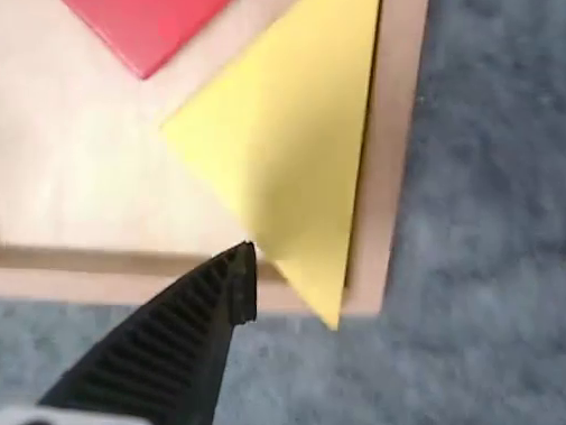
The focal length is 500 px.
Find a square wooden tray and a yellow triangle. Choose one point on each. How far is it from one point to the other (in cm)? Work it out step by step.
Square wooden tray: at (61, 199), depth: about 13.7 cm
Yellow triangle: at (272, 134), depth: about 12.5 cm
Gap across the image: about 6.0 cm
Depth gap = 13.7 - 12.5 = 1.2 cm
Total distance = sqrt(gap across the image^2 + depth gap^2) = sqrt(6.0^2 + 1.2^2) = 6.1 cm
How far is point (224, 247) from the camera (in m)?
0.14
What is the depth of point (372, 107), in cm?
12.0
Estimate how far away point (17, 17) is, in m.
0.12
